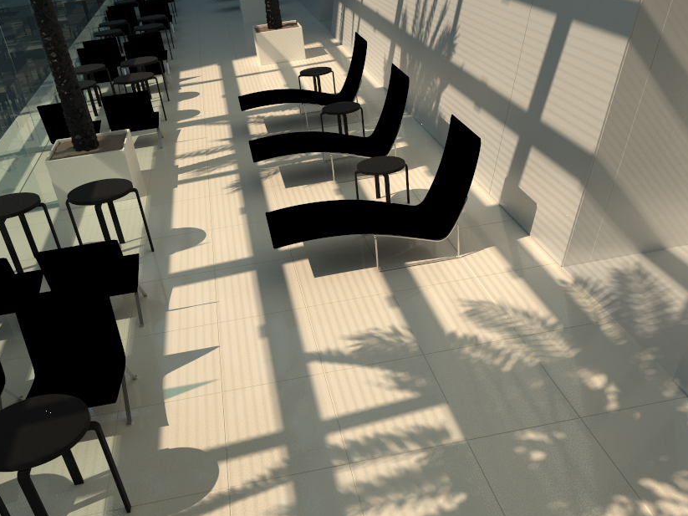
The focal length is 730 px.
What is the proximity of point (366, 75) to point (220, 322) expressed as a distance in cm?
929

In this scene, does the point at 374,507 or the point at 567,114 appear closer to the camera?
the point at 374,507

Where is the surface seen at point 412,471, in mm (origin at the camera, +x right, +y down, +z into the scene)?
(451, 1388, 4627)

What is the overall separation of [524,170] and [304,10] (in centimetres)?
1694

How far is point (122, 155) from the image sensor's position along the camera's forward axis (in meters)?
9.73

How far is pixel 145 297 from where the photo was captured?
733 cm

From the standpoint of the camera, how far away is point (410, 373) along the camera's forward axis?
5651 millimetres

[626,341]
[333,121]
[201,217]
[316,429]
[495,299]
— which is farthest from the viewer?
[333,121]

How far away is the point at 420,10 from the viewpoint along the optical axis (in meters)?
11.9

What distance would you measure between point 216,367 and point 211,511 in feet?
5.60

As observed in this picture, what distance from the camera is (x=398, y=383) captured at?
5543 mm

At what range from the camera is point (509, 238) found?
7.67 meters

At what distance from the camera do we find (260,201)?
370 inches

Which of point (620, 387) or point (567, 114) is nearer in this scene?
point (620, 387)

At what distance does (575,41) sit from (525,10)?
1.29 metres

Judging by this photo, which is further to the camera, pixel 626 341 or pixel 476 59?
pixel 476 59

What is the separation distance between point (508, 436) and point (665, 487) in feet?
3.39

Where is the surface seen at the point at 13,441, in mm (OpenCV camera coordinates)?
(-1904, 1050, 4100)

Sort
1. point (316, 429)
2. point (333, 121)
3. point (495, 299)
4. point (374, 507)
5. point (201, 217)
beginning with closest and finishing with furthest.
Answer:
point (374, 507) < point (316, 429) < point (495, 299) < point (201, 217) < point (333, 121)

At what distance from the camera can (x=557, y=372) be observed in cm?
546

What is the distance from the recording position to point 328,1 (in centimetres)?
2104

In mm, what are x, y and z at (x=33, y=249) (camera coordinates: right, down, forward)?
(-3530, -81, 8482)

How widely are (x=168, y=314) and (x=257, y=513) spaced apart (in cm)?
296
